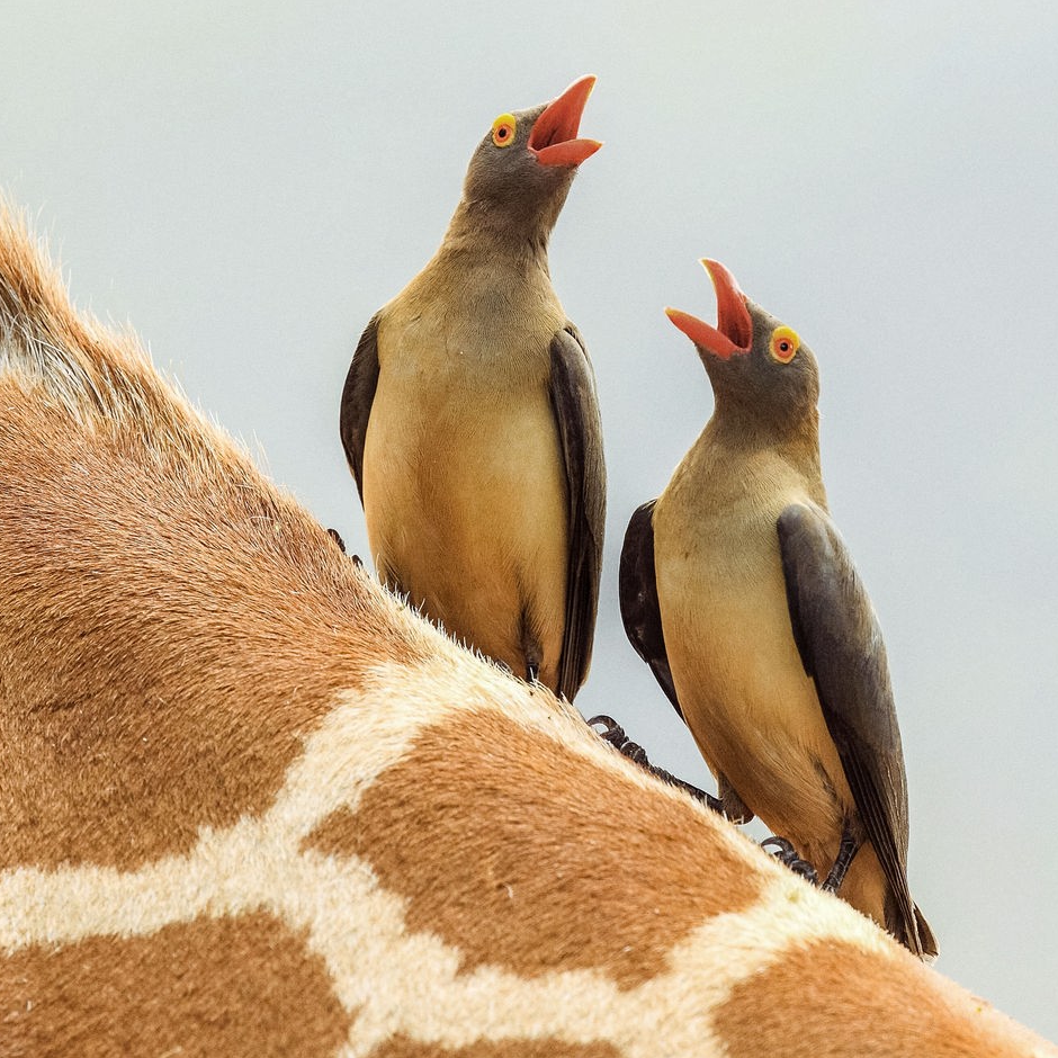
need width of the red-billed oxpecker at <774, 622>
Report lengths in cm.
5.9
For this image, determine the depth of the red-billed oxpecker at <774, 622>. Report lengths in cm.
58.5
